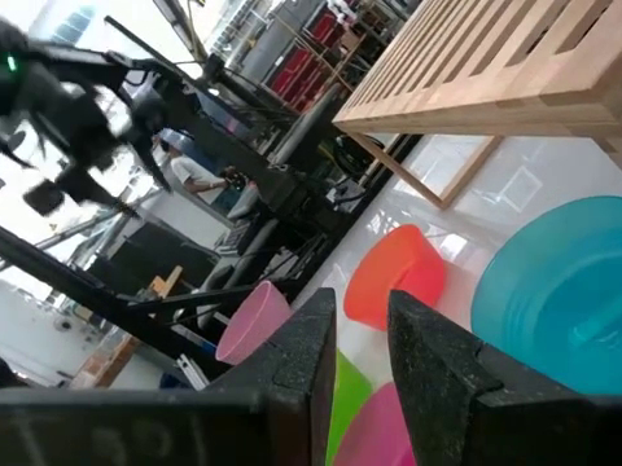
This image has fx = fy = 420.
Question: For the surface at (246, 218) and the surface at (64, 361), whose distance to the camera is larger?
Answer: The surface at (64, 361)

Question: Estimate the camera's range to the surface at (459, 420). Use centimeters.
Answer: 6.7 cm

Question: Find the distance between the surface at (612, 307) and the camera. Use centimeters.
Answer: 24.7 cm

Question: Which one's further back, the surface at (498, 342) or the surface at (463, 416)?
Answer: The surface at (498, 342)

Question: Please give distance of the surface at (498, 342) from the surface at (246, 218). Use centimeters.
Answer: 118.4 cm

